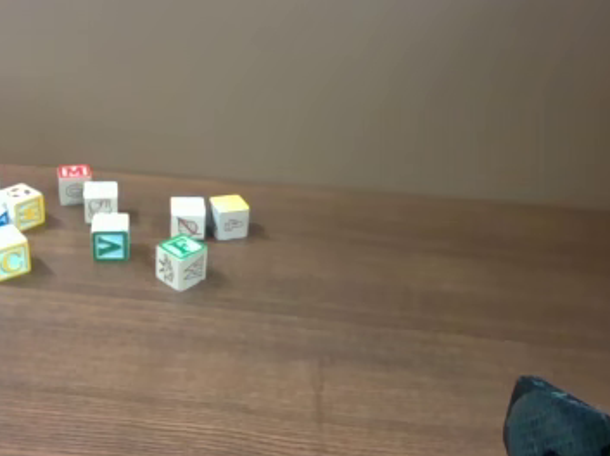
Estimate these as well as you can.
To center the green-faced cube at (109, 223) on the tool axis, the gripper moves 4 inches left and 6 inches down.
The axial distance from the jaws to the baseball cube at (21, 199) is 15 inches.
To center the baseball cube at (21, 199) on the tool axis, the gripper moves 8 inches left and 5 inches down.
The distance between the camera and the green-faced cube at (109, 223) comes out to 19 inches.
